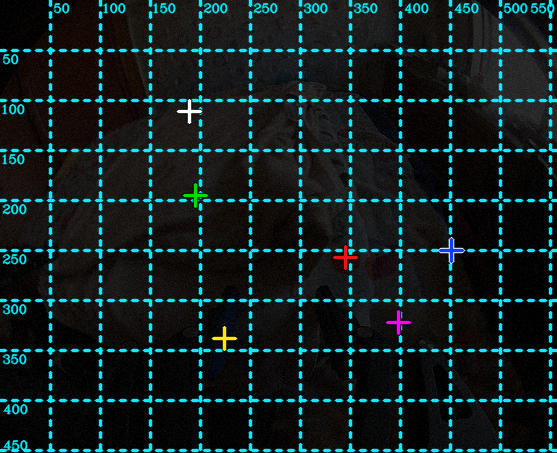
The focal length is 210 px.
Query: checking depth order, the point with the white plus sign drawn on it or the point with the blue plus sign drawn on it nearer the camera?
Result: point with the white plus sign drawn on it
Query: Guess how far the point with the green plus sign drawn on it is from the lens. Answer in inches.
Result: 5.9
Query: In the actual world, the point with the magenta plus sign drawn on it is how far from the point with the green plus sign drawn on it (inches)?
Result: 13.9
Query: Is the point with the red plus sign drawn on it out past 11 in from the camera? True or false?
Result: False.
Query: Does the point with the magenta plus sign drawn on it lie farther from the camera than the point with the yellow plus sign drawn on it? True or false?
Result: True.
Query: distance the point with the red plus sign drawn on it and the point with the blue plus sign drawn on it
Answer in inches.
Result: 16.3
